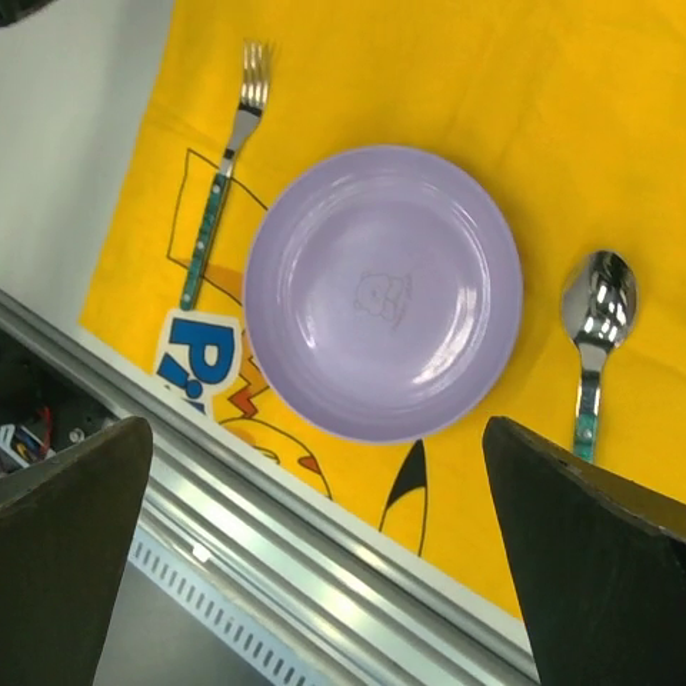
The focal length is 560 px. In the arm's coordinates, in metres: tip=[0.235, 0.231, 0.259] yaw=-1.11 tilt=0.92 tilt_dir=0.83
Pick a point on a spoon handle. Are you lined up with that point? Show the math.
Spoon handle: at (589, 392)
Spot straight below the gripper: (474, 367)
Offset right in the image ≈ 0.069 m
Offset up in the image ≈ -0.013 m
Image right, in the arm's axes = (cos(yaw), sin(yaw)) = (cos(-1.11), sin(-1.11)) = (0.445, -0.896)
Image up, in the arm's axes = (-sin(yaw), cos(yaw)) = (0.896, 0.445)
Move = offset right × image right + offset up × image up = 0.069 × (0.445, -0.896) + (-0.013) × (0.896, 0.445) = (0.019, -0.068) m
Goal = tip + move = (0.235, 0.231) + (0.019, -0.068) = (0.254, 0.163) m
Length of the move = √(0.019² + (-0.068)²) = 0.071 m
Lined up (within 0.02 m)? 0.071 ≥ 0.02, so no
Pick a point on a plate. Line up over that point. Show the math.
Plate: at (385, 289)
Spot straight below the gripper: (474, 367)
Offset right in the image ≈ -0.064 m
Offset up in the image ≈ 0.052 m
Image right, in the arm's axes = (cos(yaw), sin(yaw)) = (cos(-1.11), sin(-1.11)) = (0.445, -0.896)
Image up, in the arm's axes = (-sin(yaw), cos(yaw)) = (0.896, 0.445)
Move = offset right × image right + offset up × image up = -0.064 × (0.445, -0.896) + 0.052 × (0.896, 0.445) = (0.018, 0.080) m
Goal = tip + move = (0.235, 0.231) + (0.018, 0.080) = (0.253, 0.311) m
Length of the move = √(0.018² + 0.080²) = 0.082 m
Lined up before the move (within 0.02 m)? 0.082 ≥ 0.02, so no
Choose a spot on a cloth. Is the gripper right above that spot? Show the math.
Cloth: at (620, 125)
Spot straight below the gripper: (474, 367)
Offset right in the image ≈ 0.083 m
Offset up in the image ≈ 0.146 m
Image right, in the arm's axes = (cos(yaw), sin(yaw)) = (cos(-1.11), sin(-1.11)) = (0.445, -0.896)
Image up, in the arm's axes = (-sin(yaw), cos(yaw)) = (0.896, 0.445)
Move = offset right × image right + offset up × image up = 0.083 × (0.445, -0.896) + 0.146 × (0.896, 0.445) = (0.168, -0.009) m
Goal = tip + move = (0.235, 0.231) + (0.168, -0.009) = (0.403, 0.222) m
Length of the move = √(0.168² + (-0.009)²) = 0.168 m
Lined up (within 0.02 m)? 0.168 ≥ 0.02, so no
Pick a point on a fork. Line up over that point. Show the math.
Fork: at (255, 85)
Spot straight below the gripper: (474, 367)
Offset right in the image ≈ -0.170 m
Offset up in the image ≈ 0.211 m
Image right, in the arm's axes = (cos(yaw), sin(yaw)) = (cos(-1.11), sin(-1.11)) = (0.445, -0.896)
Image up, in the arm's axes = (-sin(yaw), cos(yaw)) = (0.896, 0.445)
Move = offset right × image right + offset up × image up = -0.170 × (0.445, -0.896) + 0.211 × (0.896, 0.445) = (0.113, 0.246) m
Goal = tip + move = (0.235, 0.231) + (0.113, 0.246) = (0.348, 0.477) m
Length of the move = √(0.113² + 0.246²) = 0.271 m
Lined up before the move (within 0.02 m)? 0.271 ≥ 0.02, so no
